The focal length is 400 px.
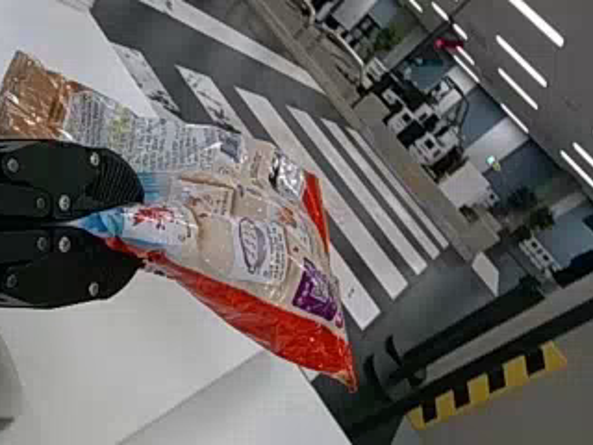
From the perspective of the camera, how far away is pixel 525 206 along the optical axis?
43.557 ft

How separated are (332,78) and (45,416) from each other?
7469mm

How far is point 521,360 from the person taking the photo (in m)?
1.899

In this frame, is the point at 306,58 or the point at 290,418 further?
the point at 306,58

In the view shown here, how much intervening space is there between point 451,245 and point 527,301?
14.176 ft

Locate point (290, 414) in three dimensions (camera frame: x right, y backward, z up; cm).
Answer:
(-1.0, -53.7, -25.6)

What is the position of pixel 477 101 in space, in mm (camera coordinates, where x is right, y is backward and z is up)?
(5929, -13629, 4014)

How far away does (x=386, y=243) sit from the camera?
380.1 centimetres

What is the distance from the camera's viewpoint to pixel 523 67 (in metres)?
7.569

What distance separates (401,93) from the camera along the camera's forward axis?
962.8 cm

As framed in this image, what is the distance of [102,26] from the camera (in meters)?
2.445

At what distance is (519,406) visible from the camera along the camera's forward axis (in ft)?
6.339

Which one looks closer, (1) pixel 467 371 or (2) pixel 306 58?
(1) pixel 467 371

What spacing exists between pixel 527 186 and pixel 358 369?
522.15 inches

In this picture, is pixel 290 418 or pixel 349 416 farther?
pixel 349 416

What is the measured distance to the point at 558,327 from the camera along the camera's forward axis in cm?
116.8

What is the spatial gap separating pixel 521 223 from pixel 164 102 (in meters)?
13.573

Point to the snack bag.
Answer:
(241, 230)
